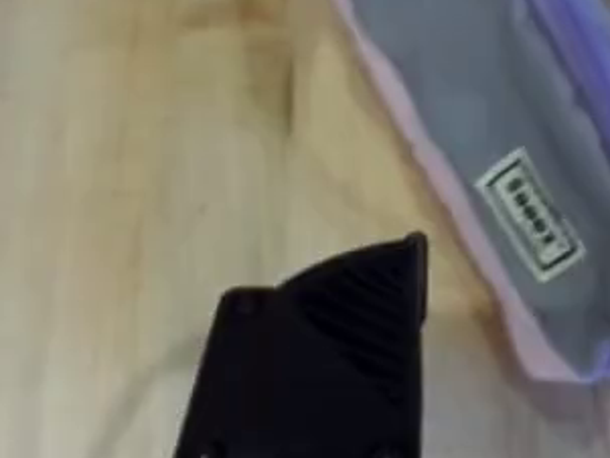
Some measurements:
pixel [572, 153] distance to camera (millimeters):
207
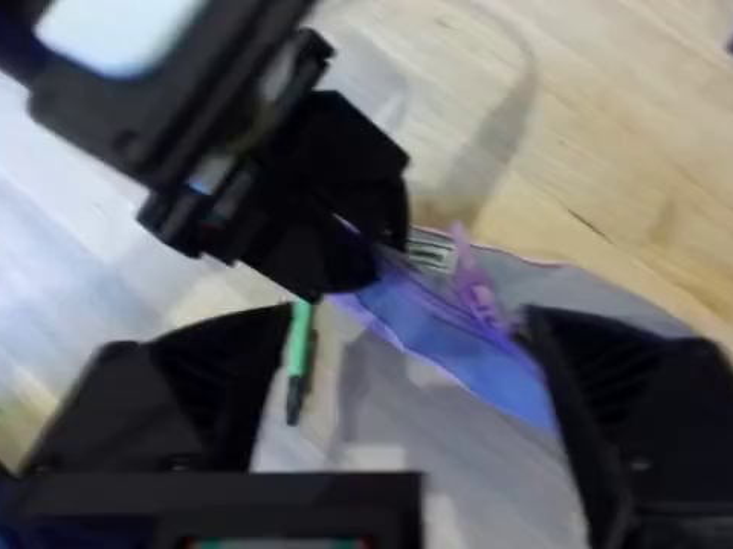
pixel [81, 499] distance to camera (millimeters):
105
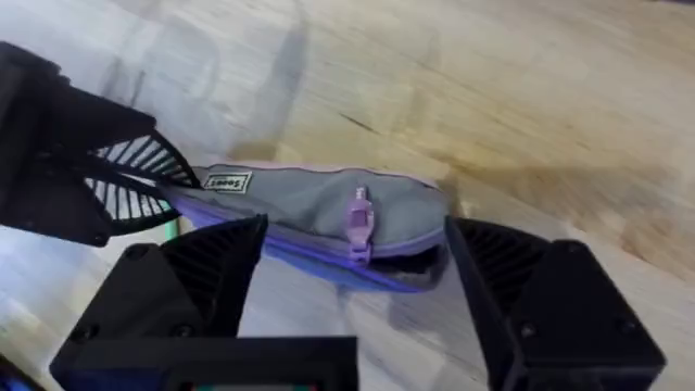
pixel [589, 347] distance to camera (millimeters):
102
